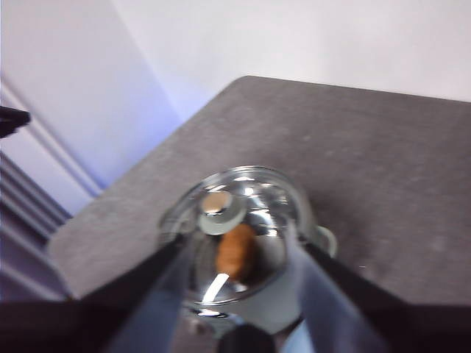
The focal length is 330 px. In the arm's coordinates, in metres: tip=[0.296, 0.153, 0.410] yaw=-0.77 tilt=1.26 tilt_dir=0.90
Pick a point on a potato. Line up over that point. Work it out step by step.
Potato: pixel (235, 252)
Going straight down, the gripper lands: below the image
Gap right in the image ≈ -0.092 m
Gap up in the image ≈ 0.219 m
Image right, in the arm's axes = (cos(yaw), sin(yaw)) = (cos(-0.77), sin(-0.77)) = (0.718, -0.696)
Image up, in the arm's axes = (-sin(yaw), cos(yaw)) = (0.696, 0.718)
Move = gap right × image right + gap up × image up = -0.092 × (0.718, -0.696) + 0.219 × (0.696, 0.718) = (0.086, 0.221) m
Goal = tip + move = (0.296, 0.153) + (0.086, 0.221) = (0.382, 0.374) m
Distance to move = √(0.086² + 0.221²) = 0.237 m
Lined up before moving (within 0.02 m)? 0.237 ≥ 0.02, so no
